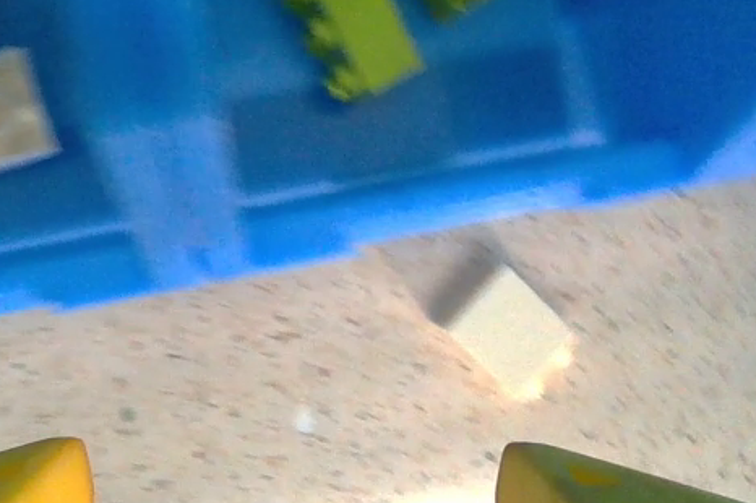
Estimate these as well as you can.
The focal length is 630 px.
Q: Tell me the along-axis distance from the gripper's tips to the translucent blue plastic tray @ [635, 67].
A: For the fingertips to be even with the translucent blue plastic tray @ [635, 67], the arm must advance 0.130 m.
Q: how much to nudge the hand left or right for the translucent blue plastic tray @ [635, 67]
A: Lining my fingers up with the translucent blue plastic tray @ [635, 67] takes a sideways move of 0.104 m to the right.
